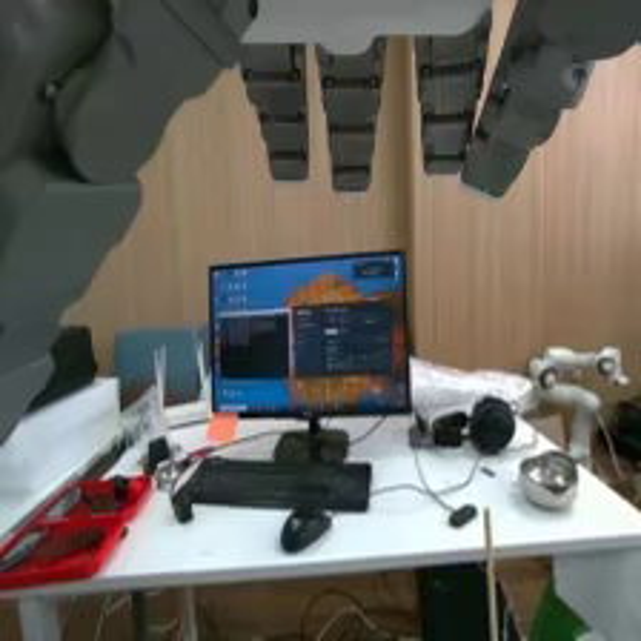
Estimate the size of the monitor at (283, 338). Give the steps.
True span ≈ 53.3 cm
Edge pixels: (213, 341), (407, 333)
Apparent span = sqrt((407 - 213)^2 + (341 - 333)^2) = 194 px
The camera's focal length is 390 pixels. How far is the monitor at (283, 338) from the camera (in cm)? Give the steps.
Distance from the camera = focal length * true span / apparent span = 390 * 53.3 / 194 = 107.1 cm
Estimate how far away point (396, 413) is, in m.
1.015
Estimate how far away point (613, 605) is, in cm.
69.8
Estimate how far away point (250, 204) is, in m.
2.716
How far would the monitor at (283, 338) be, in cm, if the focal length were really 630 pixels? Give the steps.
Distance from the camera = focal length * true span / apparent span = 630 * 53.3 / 194 = 173.1 cm
